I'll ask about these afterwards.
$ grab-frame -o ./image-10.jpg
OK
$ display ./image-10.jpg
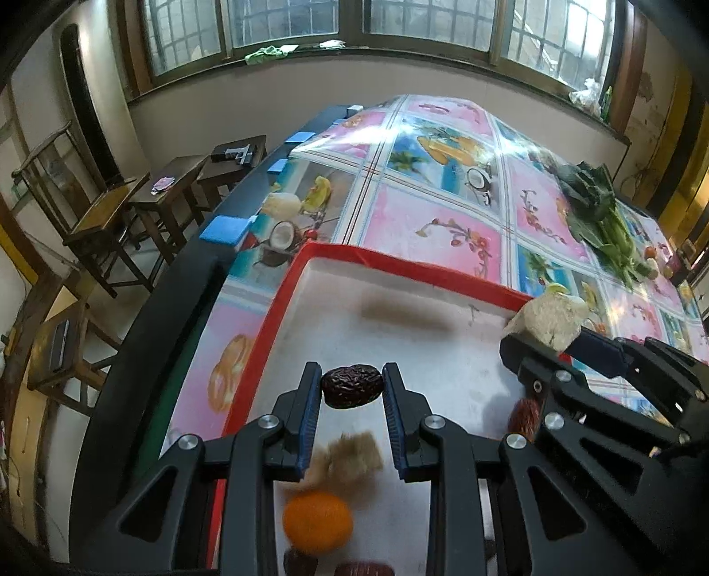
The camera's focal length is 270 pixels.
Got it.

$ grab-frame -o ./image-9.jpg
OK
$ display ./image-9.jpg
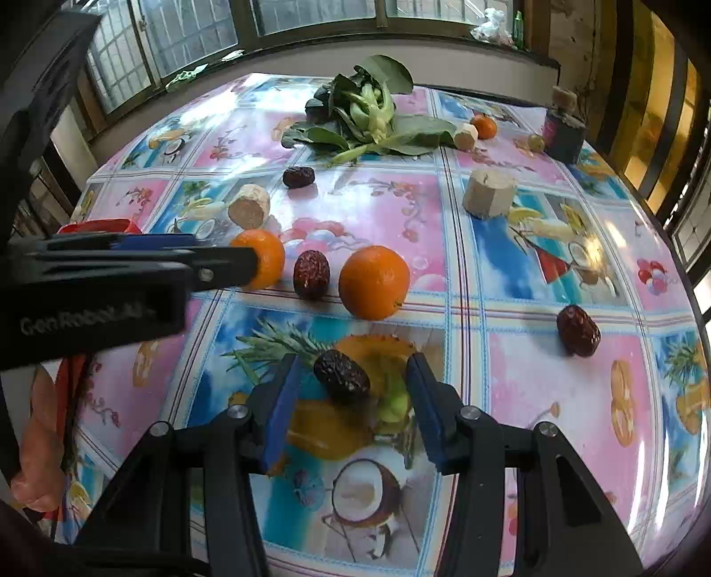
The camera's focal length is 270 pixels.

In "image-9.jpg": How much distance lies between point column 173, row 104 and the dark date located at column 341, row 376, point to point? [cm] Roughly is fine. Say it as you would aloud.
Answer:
One hundred fifty-three centimetres
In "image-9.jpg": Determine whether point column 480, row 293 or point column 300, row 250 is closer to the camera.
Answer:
Point column 480, row 293
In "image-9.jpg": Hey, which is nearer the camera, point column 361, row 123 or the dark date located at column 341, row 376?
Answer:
The dark date located at column 341, row 376
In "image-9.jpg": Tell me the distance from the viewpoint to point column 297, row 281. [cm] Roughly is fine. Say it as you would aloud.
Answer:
Fourteen centimetres
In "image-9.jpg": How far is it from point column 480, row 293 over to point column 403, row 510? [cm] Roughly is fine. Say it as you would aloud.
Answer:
Eleven centimetres
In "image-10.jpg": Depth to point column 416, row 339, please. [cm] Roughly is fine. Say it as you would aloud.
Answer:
Seventeen centimetres
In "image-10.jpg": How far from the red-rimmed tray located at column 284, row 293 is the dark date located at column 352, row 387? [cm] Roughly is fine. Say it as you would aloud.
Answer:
Seven centimetres
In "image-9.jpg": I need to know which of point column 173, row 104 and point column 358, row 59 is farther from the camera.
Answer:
Point column 173, row 104
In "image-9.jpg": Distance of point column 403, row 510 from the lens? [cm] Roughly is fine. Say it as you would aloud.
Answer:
Eight centimetres
